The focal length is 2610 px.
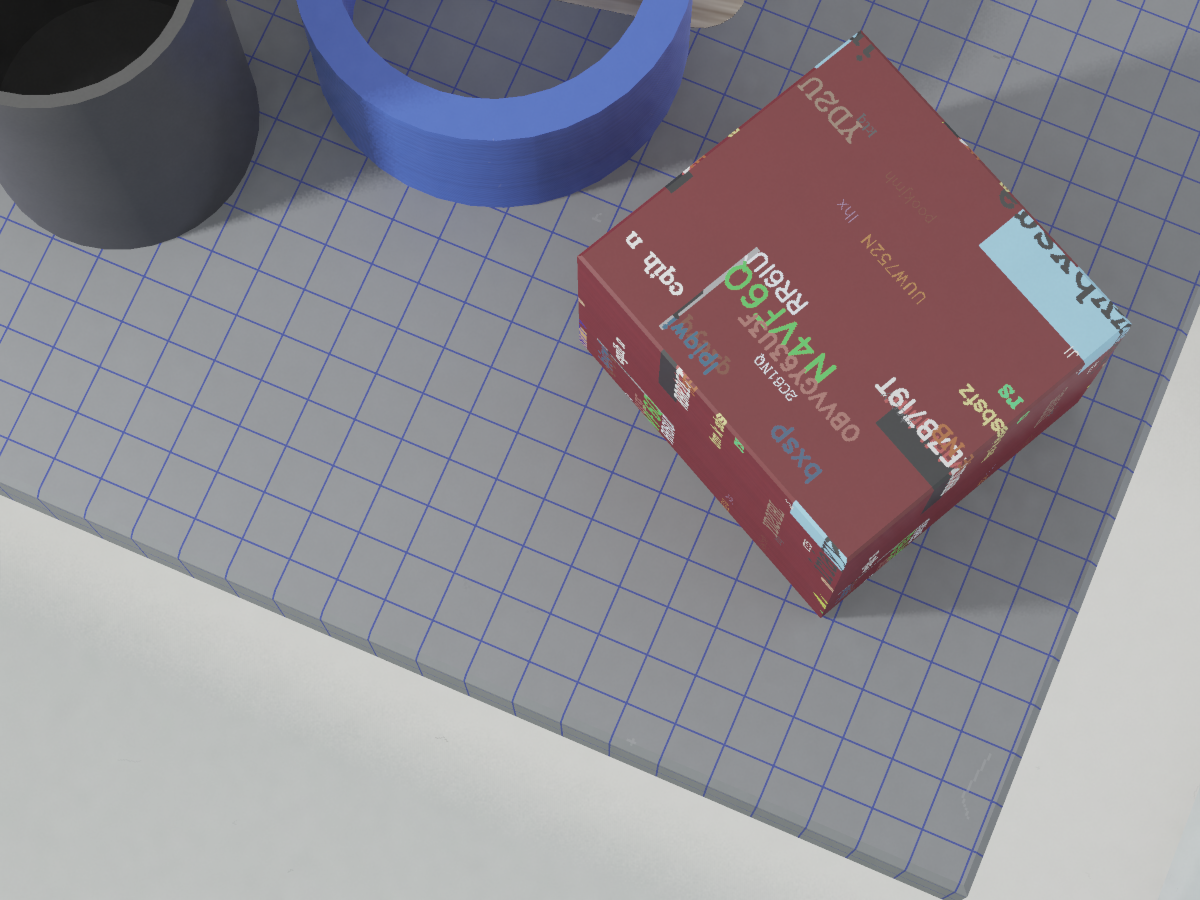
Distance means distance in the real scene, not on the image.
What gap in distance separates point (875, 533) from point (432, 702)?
2.676 ft

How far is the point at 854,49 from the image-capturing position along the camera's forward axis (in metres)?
0.591

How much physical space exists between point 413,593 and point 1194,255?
0.695 feet

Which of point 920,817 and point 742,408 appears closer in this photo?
point 742,408

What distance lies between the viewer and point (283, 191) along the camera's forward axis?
0.657 m

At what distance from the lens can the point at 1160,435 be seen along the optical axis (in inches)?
54.82

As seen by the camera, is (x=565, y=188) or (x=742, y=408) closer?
(x=742, y=408)

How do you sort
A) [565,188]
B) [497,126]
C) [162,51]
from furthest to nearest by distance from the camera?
1. [565,188]
2. [497,126]
3. [162,51]

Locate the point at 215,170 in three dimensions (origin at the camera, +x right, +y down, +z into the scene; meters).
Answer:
(-0.094, -0.068, 0.636)

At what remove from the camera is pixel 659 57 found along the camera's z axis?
0.614m

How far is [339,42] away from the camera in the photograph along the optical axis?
0.615m

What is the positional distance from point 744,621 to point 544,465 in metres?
0.062

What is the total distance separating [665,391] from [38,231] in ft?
0.557

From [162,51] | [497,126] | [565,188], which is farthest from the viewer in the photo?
[565,188]

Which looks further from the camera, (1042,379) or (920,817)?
(920,817)

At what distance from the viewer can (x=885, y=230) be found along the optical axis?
581mm

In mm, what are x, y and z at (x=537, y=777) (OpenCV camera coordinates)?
(-32, 169, 1350)

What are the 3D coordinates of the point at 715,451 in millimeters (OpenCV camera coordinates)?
(26, 0, 599)

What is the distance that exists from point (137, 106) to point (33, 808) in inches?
32.98

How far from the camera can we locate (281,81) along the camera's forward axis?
664mm

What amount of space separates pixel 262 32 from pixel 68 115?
0.368 ft

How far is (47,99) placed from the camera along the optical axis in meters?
0.559

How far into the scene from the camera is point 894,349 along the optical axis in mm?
575
